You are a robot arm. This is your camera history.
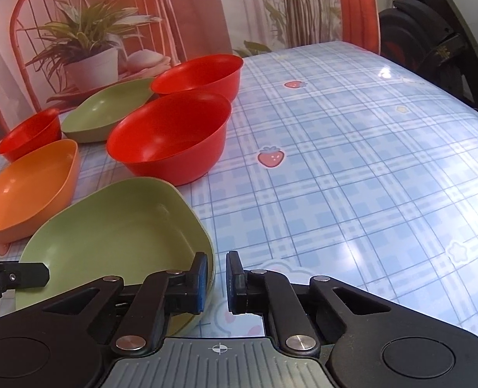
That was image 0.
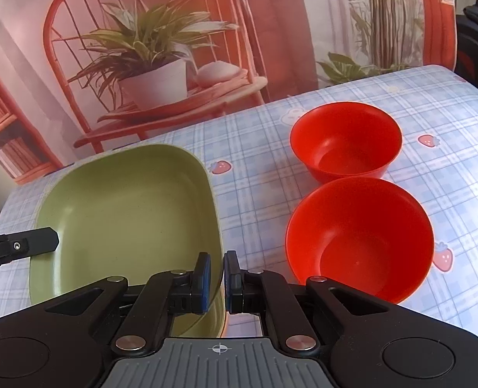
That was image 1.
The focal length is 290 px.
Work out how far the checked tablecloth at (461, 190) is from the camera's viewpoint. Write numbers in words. twenty-four centimetres
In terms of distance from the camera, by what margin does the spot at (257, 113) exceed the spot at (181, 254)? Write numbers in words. twenty-six centimetres
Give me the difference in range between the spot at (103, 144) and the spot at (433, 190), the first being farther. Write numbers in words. thirty-seven centimetres
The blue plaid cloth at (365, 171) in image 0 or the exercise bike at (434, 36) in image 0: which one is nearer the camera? the blue plaid cloth
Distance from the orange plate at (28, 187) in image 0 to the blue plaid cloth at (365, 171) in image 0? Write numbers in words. thirty-seven centimetres
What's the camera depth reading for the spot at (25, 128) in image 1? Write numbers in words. fifty-four centimetres
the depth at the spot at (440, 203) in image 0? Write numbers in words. nineteen centimetres
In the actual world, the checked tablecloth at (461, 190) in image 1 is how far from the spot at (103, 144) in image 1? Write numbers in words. sixty-nine centimetres
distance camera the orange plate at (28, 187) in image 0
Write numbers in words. twenty-nine centimetres
